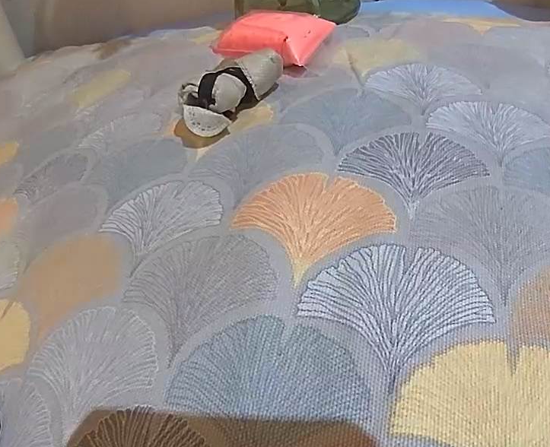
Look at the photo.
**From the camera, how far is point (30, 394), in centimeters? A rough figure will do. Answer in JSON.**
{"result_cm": 14}

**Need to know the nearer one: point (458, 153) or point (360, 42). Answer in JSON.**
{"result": "point (458, 153)"}

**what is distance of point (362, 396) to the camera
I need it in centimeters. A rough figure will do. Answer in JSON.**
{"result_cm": 11}

